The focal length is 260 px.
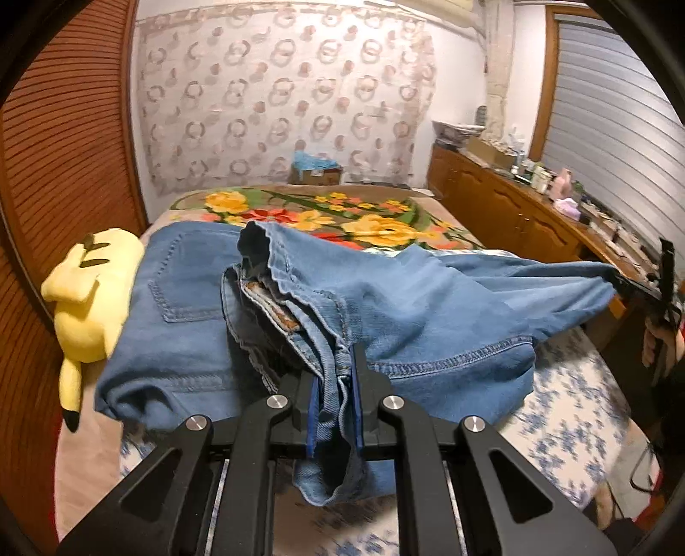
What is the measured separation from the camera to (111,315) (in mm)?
371

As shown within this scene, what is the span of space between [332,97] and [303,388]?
200.0cm

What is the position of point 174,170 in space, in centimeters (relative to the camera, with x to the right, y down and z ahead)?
(-121.6, -88.8, 159.6)

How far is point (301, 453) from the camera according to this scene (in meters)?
0.065

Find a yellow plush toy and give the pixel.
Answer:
(92,300)

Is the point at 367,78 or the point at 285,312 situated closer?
the point at 285,312

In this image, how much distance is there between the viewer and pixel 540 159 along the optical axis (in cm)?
130.1

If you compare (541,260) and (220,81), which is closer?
(541,260)

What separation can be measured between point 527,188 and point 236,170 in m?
2.007

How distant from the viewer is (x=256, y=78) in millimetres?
1330

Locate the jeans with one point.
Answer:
(429,316)

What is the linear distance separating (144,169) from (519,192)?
2601mm

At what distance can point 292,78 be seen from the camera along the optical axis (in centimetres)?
138.7

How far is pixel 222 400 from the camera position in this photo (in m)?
0.176

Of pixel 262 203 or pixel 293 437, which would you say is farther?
pixel 262 203

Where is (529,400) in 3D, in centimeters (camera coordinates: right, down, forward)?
(22.2, 12.9, 22.2)

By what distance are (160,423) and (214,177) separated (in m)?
1.973

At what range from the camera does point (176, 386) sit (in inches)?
6.64

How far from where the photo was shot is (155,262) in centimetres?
25.9
